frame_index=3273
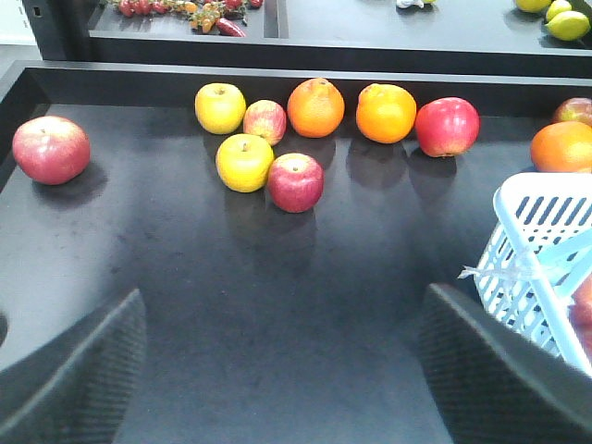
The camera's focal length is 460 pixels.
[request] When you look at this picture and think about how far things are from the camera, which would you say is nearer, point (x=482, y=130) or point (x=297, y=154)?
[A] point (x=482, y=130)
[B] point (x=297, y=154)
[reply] [B] point (x=297, y=154)
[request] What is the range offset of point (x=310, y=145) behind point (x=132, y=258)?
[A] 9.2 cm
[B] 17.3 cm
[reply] [B] 17.3 cm
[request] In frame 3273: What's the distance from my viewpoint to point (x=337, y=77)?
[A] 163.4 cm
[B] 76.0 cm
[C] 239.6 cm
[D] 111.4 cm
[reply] [B] 76.0 cm
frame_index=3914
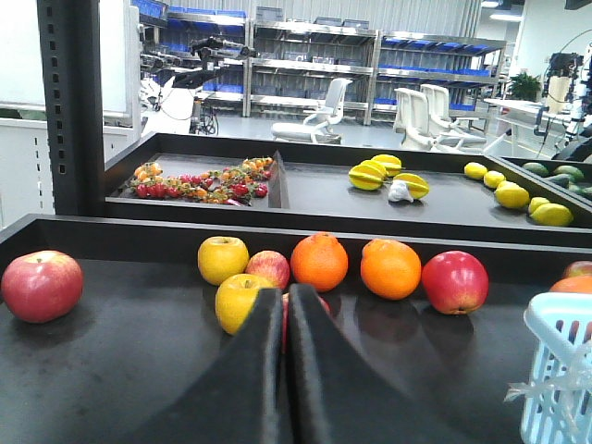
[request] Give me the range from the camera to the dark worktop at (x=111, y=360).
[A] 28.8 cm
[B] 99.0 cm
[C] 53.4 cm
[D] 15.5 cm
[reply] [C] 53.4 cm
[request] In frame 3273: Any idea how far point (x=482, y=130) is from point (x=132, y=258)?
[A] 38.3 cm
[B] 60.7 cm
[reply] [B] 60.7 cm
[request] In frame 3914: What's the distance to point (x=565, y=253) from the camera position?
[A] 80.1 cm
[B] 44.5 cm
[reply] [A] 80.1 cm
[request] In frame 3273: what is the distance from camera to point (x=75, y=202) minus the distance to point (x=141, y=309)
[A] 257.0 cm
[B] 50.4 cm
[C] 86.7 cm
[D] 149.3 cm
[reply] [B] 50.4 cm
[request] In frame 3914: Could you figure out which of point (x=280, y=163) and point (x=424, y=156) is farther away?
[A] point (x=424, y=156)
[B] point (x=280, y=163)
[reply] [A] point (x=424, y=156)
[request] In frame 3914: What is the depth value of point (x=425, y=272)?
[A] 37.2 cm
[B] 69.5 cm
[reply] [B] 69.5 cm
